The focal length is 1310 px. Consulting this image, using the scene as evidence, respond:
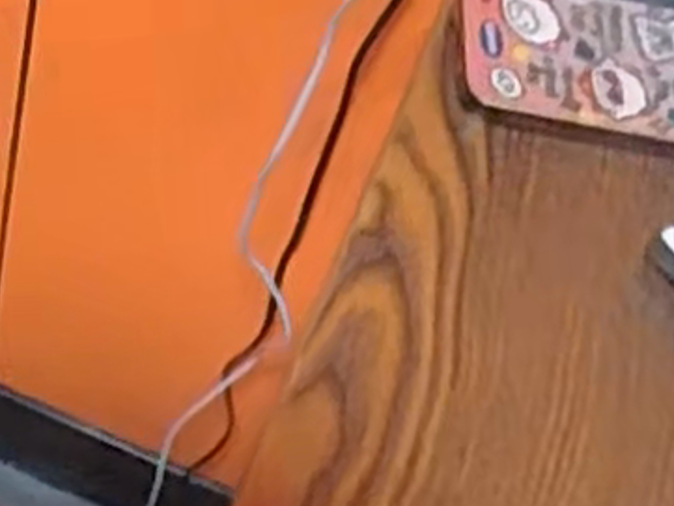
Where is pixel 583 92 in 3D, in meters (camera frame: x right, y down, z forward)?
(0.087, -0.057, 0.487)

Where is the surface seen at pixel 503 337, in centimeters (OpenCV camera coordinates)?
(5.2, 2.7, 42.8)

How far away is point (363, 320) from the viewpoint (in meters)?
0.414

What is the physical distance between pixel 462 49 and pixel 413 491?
0.177 m

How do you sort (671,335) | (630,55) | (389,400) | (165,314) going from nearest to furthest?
(389,400), (671,335), (630,55), (165,314)

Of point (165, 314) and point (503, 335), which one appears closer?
point (503, 335)

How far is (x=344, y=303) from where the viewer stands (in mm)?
415

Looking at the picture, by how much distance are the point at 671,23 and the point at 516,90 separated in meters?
0.080

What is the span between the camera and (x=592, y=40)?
0.505m

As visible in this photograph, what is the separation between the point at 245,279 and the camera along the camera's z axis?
1.215 m

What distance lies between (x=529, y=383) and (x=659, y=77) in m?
0.144

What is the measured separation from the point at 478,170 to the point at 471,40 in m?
0.051

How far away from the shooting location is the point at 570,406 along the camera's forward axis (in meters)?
0.420

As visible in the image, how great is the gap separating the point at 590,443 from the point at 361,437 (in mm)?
74

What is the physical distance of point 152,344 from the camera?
49.57 inches

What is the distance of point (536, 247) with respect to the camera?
45.6cm

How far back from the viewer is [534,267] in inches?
17.72

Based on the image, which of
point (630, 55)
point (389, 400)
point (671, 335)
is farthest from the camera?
point (630, 55)

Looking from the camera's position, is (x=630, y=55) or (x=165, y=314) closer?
(x=630, y=55)

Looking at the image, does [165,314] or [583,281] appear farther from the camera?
[165,314]

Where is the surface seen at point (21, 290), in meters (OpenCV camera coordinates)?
(-0.303, 0.036, 1.233)

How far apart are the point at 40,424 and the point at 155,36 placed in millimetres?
321

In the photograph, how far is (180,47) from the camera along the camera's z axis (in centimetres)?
101.8
